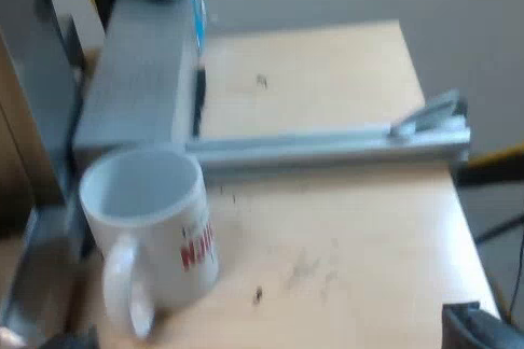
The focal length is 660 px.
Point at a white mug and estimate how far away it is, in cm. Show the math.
Position in the image: (143, 201)
Opposite edges: (132, 149), (170, 309)
Size in the image = √((170 − 132)² + (309 − 149)²) = 164 px
True size ≈ 11.5 cm
Depth = focal length × true size / size in the image = 660 × 11.5 / 164 = 46.3 cm
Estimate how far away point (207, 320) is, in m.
0.460
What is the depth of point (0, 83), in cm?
41.7
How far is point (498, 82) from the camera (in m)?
1.378
